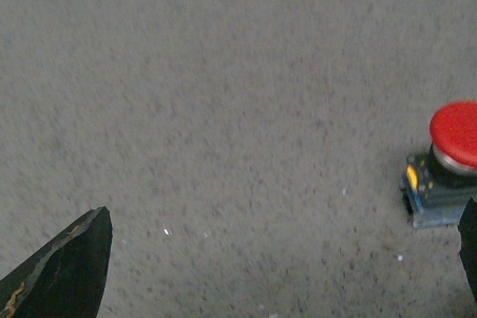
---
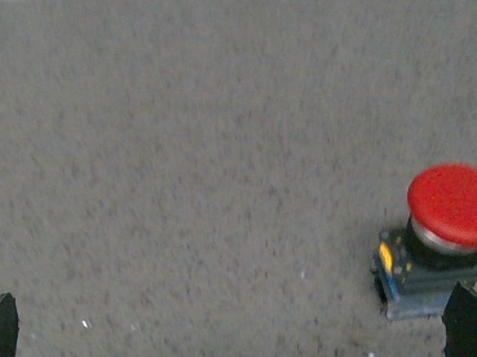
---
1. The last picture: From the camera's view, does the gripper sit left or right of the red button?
Left
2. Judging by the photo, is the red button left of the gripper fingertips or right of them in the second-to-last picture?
Right
